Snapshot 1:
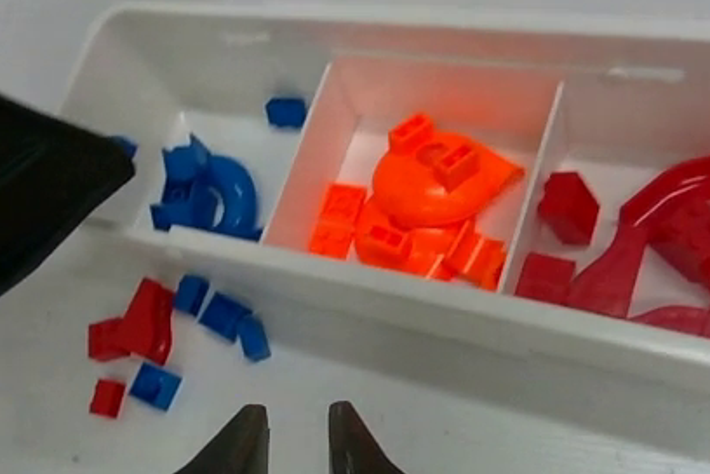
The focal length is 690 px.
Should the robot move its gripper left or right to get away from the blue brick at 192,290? right
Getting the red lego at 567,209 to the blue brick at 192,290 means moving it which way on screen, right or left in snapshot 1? left
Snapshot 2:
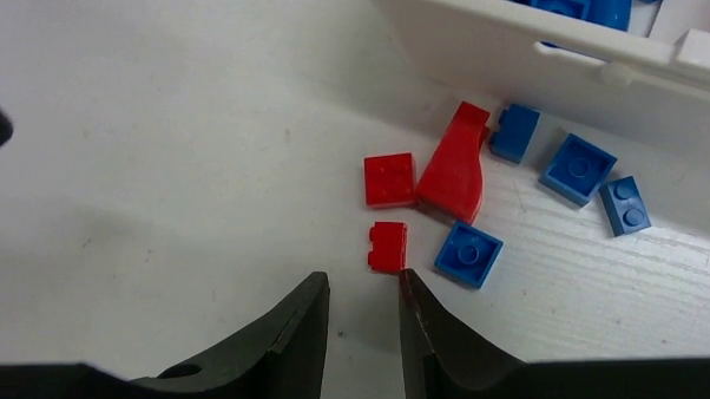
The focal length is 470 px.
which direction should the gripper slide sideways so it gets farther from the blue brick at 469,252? left
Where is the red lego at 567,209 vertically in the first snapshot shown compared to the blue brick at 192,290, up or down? up
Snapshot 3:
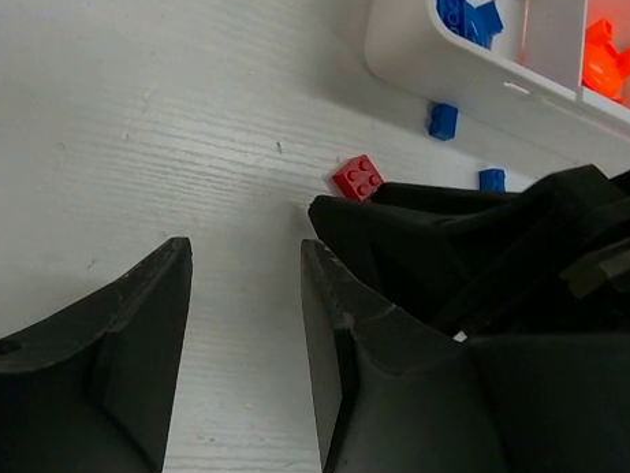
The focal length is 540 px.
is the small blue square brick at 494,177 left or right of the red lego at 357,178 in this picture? right
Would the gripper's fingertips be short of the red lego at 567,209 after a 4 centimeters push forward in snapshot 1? Yes.
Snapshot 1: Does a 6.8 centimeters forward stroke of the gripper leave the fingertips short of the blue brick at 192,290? Yes.
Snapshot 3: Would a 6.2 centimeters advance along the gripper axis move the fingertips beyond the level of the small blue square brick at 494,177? No.
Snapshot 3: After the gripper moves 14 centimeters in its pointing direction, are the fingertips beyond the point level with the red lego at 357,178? Yes.
